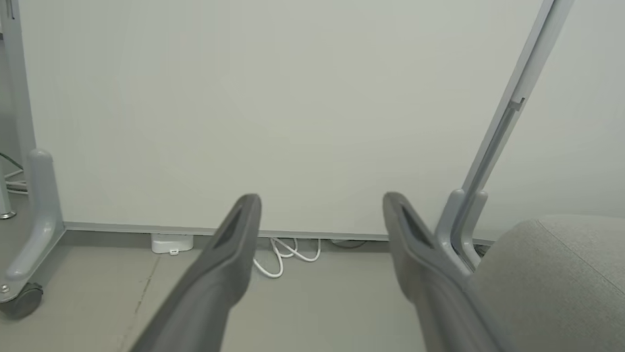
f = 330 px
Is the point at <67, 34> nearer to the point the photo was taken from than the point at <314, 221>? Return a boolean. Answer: true
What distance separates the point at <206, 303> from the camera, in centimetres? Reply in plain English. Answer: The point at <206, 303> is at a depth of 7.0 centimeters.
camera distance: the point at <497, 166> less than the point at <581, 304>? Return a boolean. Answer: false
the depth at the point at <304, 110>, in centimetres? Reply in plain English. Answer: The scene depth at the point at <304, 110> is 69.9 centimeters.
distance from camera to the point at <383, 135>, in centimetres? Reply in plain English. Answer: Seen from the camera, the point at <383, 135> lies at a depth of 75.7 centimeters.
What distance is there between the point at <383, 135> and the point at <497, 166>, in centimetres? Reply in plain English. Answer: Between the point at <383, 135> and the point at <497, 166>, the distance is 36.0 centimeters.
